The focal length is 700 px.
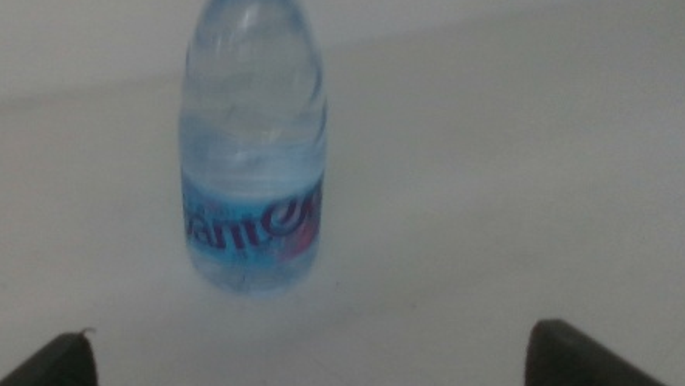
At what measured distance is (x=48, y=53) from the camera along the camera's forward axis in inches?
17.87

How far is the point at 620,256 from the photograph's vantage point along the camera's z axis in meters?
0.390

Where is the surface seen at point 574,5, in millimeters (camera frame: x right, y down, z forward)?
(217, -177, 686)

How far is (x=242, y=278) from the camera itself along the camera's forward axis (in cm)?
31.4

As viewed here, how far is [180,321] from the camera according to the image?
322 mm

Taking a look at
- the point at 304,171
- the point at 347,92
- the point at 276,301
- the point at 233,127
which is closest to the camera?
the point at 233,127

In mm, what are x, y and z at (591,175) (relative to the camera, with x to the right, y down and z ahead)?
(154, -11, 454)

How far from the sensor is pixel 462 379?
313 mm

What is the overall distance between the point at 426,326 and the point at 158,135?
0.744 ft

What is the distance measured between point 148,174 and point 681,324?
11.76 inches

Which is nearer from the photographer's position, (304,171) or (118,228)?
(304,171)

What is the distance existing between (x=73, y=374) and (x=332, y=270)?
0.867 feet

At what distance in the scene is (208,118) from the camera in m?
0.259

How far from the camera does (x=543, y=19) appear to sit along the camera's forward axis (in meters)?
0.656

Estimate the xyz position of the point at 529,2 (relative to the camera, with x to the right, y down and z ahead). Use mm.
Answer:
(167, -172, 653)

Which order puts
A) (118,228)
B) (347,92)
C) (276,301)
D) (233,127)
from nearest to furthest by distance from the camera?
(233,127), (276,301), (118,228), (347,92)

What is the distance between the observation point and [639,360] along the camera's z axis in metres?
0.328

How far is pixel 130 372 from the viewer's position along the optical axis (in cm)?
29.5

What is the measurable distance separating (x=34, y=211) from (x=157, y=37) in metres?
0.164

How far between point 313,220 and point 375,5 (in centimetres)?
30.4

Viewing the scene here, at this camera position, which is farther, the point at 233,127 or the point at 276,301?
the point at 276,301

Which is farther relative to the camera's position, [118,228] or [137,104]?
[137,104]

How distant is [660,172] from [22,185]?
392 millimetres
